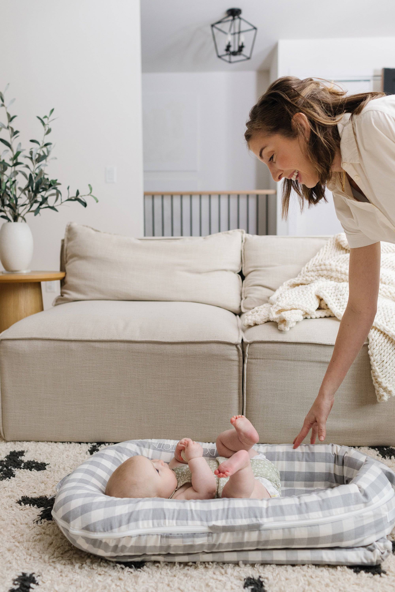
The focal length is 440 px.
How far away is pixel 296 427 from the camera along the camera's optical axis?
1.46m

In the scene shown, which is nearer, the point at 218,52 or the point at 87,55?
the point at 87,55

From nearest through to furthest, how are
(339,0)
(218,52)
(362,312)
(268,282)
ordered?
(362,312)
(268,282)
(339,0)
(218,52)

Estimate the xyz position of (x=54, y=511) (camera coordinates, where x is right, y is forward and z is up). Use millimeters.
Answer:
(-298, 926, -451)

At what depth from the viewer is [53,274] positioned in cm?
209

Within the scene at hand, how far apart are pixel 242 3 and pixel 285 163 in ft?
12.0

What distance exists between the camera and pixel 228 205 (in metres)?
4.80

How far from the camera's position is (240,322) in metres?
1.73

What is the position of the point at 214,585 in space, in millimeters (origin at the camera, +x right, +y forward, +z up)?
(33, 846, -552)

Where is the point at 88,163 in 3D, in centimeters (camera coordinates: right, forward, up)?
(-80, 328, 98)

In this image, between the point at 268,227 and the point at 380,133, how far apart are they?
4586mm

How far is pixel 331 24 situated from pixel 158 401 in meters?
4.30

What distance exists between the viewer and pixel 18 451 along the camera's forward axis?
1.45 metres

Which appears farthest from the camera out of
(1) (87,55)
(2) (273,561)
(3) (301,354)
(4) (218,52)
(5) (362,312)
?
(4) (218,52)

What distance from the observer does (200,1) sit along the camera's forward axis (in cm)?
378

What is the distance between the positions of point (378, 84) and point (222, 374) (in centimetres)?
438

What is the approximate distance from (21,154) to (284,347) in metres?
2.55

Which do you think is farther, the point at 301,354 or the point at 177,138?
the point at 177,138

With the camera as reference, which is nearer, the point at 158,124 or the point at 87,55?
the point at 87,55

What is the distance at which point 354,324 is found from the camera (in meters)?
1.10

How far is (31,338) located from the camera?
59.6 inches

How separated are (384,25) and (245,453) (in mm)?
4775

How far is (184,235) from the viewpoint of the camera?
209 inches
